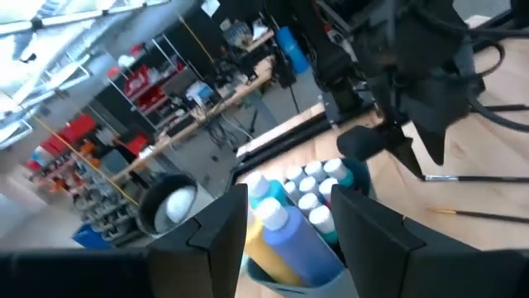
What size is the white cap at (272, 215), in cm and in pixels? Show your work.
True size ≈ 3.4 cm
Edge pixels: (261, 202), (282, 226)
Apparent size = √((282 - 261)² + (226 - 202)²) = 32 px
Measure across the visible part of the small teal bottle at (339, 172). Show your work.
True size ≈ 4.8 cm
Edge pixels: (328, 160), (351, 186)
Apparent size = √((351 - 328)² + (186 - 160)²) = 35 px
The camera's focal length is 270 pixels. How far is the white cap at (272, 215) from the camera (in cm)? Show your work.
Distance = focal length · true size / apparent size = 270 · 3.4 / 32 = 28.7 cm
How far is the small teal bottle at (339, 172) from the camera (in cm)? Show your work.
Distance = focal length · true size / apparent size = 270 · 4.8 / 35 = 37.0 cm
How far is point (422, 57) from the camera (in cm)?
24.0
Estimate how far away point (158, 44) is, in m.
4.483
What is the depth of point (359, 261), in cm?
8.2
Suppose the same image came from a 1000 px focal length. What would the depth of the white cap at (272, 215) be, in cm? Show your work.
Distance = focal length · true size / apparent size = 1000 · 3.4 / 32 = 106.2 cm
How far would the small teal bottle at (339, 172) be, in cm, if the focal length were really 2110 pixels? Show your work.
Distance = focal length · true size / apparent size = 2110 · 4.8 / 35 = 289.4 cm
